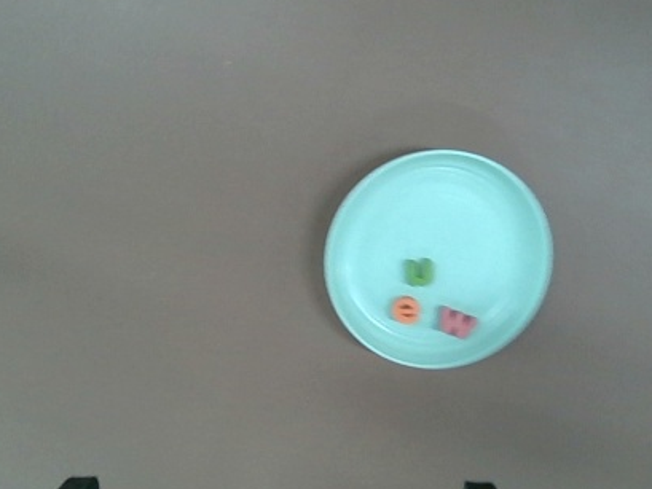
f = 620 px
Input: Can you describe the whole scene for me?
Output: Seen from above, a light mint-coloured plate rests on a bare greyish-brown surface, right of the middle of the view. On it are three small pieces shaped like letters or symbols: one green, one orange and one pinkish red. Two dark tips, probably parts of a gripper, poke in at the bottom edge.
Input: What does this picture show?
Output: A round, pale turquoise plate holding three small colourful letter-shaped pieces sits on a plain greyish-brown surface.
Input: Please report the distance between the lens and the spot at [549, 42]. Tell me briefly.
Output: The spot at [549, 42] sits about 52.6 cm away.
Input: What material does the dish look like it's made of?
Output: Probably plastic
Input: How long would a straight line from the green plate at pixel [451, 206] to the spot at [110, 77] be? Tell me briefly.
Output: approx 31.5 cm
